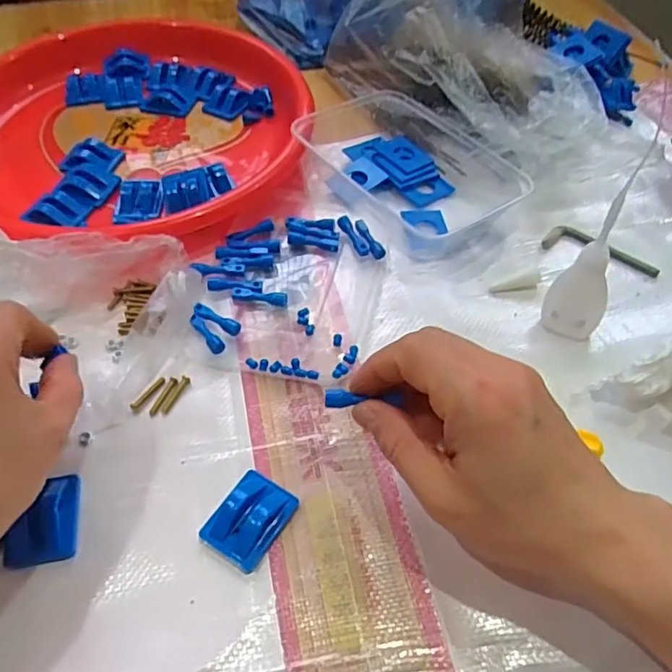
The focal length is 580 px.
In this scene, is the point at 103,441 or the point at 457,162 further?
the point at 457,162

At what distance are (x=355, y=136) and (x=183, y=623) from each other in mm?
404

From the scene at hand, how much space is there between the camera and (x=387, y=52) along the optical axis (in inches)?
19.34

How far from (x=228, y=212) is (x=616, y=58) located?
39.7 cm

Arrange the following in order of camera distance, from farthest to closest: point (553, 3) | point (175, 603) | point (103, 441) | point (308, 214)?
point (553, 3), point (308, 214), point (103, 441), point (175, 603)

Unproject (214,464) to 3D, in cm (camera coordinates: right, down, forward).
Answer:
(-6.8, 7.3, 32.6)

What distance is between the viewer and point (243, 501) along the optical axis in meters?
0.30

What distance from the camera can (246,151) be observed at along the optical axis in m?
0.49

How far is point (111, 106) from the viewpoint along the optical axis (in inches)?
21.10

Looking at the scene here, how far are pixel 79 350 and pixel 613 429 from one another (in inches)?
13.12

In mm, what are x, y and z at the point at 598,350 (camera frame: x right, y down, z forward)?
(168, 9, 370)

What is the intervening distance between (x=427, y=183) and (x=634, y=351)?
20.7cm

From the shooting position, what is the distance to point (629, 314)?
39.1cm

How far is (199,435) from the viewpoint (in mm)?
338

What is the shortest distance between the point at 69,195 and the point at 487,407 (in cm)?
36.9

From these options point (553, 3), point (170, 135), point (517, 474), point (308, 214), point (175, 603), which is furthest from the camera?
point (553, 3)

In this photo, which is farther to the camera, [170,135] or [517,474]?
[170,135]

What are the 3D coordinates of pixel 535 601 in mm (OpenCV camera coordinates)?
(97, 129, 281)

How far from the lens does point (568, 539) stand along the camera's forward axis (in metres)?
0.23

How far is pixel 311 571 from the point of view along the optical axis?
28.7 centimetres

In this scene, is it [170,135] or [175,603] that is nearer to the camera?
[175,603]

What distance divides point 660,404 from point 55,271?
0.38 m

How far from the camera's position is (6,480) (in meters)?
0.24
